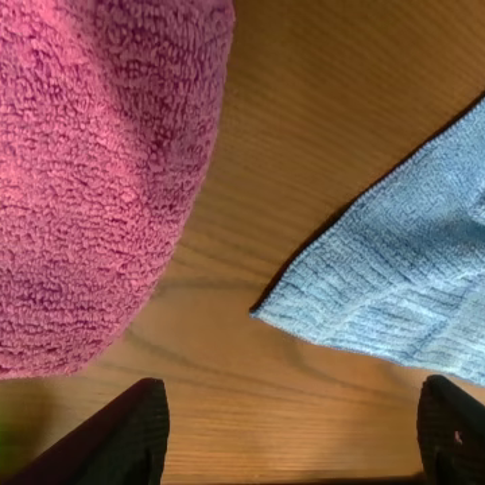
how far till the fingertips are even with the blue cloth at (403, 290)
The approach-axis offset between the TCP and the blue cloth at (403, 290) is 18 cm.
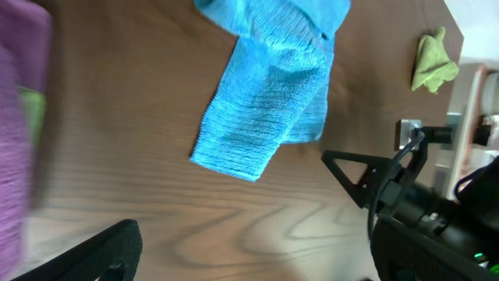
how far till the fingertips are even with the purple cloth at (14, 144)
The approach-axis offset between the TCP and the purple cloth at (14, 144) is 4 cm.
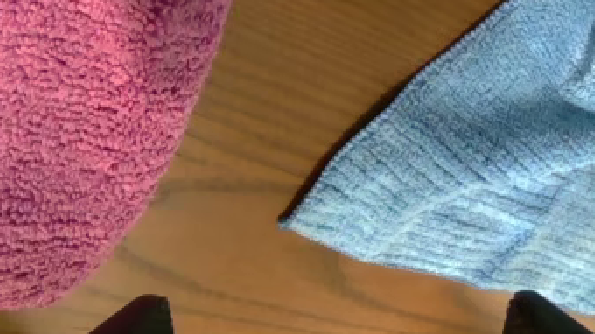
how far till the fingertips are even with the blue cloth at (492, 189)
The approach-axis offset between the TCP and the blue cloth at (492, 189) is 18 cm.
